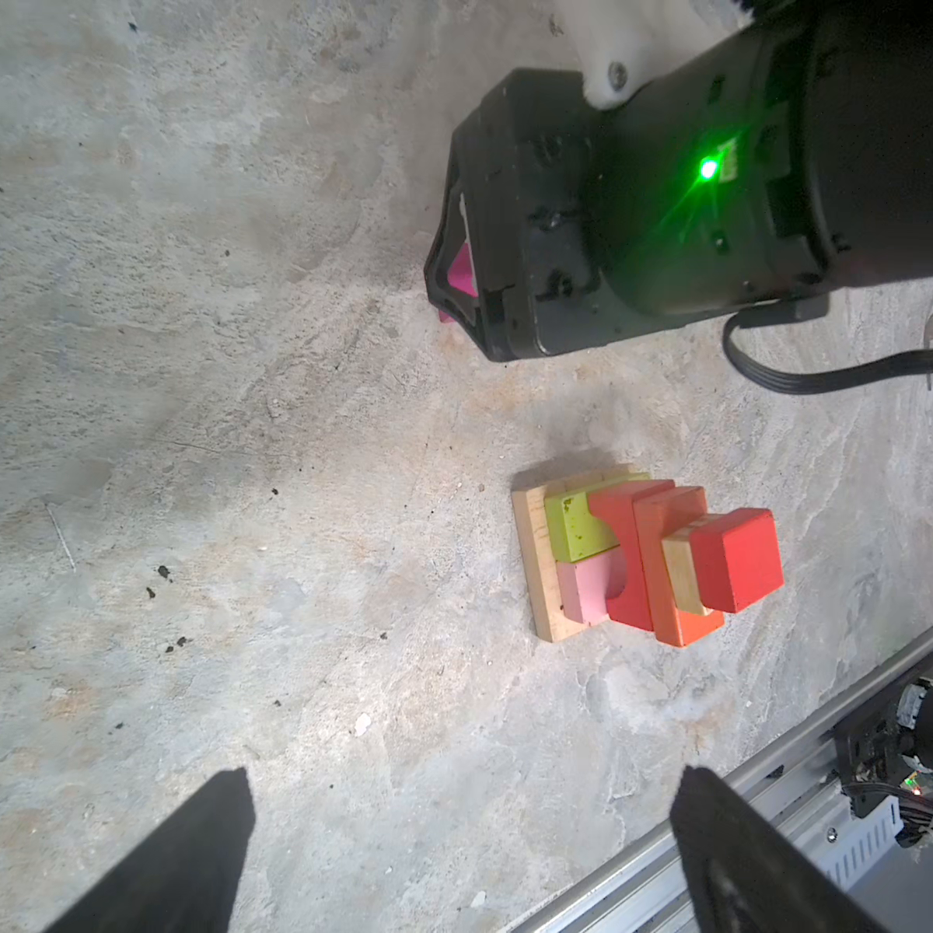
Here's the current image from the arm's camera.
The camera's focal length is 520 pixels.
How far in front of the tool tip does the tower at (648, 557) sit along the tool axis, ignoring sideways offset? (Unit: inches)
5.1
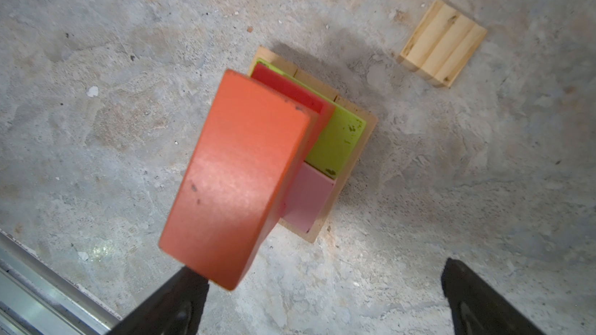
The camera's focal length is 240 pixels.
How far in front of the tool tip does the lime-green brick at (336, 142) sit along the tool axis, ignoring sideways offset? (Unit: inches)
1.5
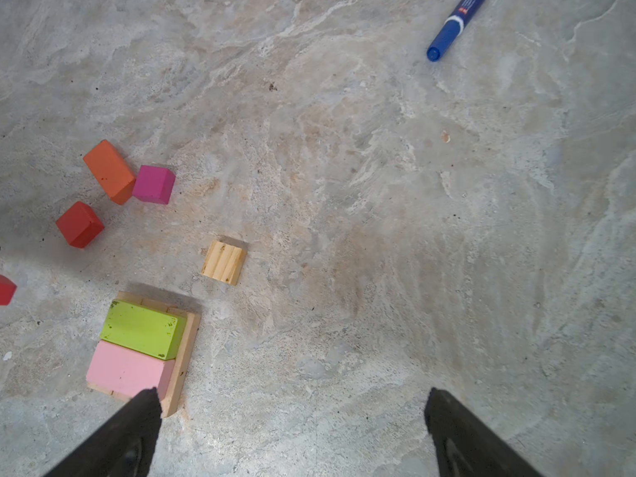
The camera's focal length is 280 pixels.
How far in front of the tool tip does the blue marker sit along the tool axis, ignoring sideways offset? (Unit: inches)
10.4
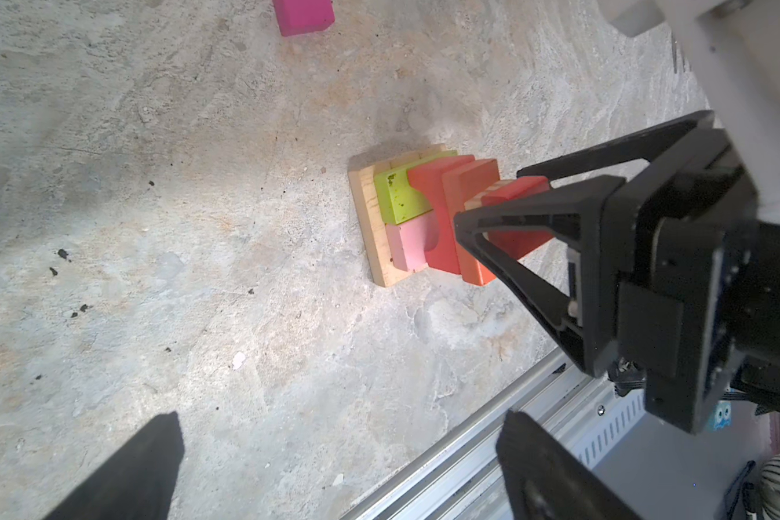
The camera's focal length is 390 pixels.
How far in front of the tool tip does the loose magenta cube sit along the tool axis, ignoring sideways offset? (Unit: inches)
7.3
